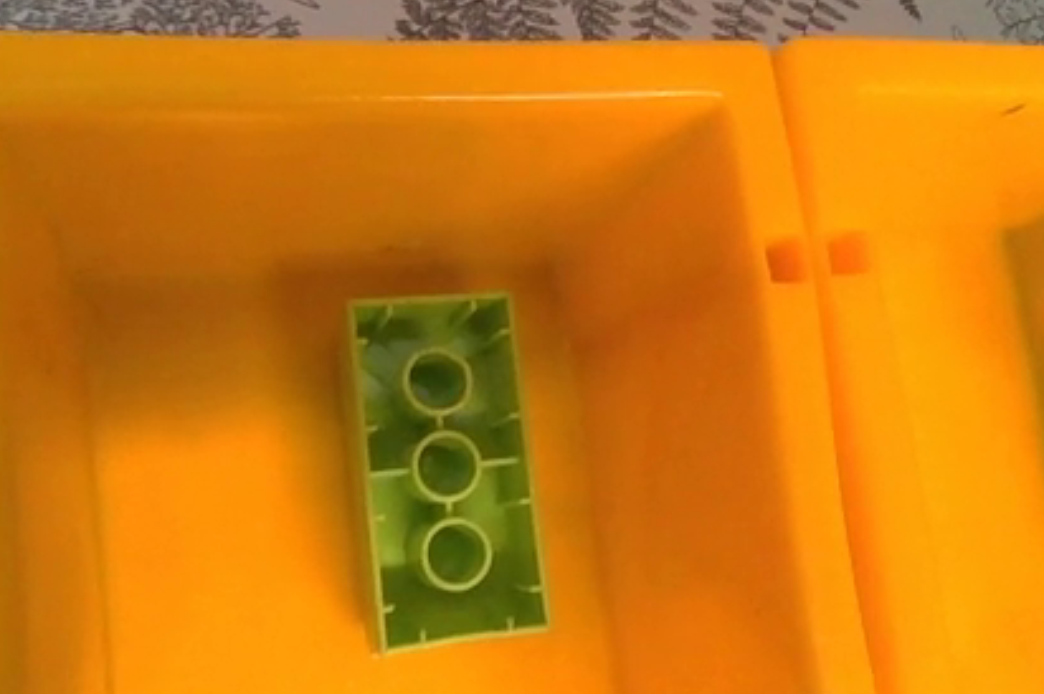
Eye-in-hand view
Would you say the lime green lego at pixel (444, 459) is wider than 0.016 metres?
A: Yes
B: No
A
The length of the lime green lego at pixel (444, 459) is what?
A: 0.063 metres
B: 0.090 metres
A
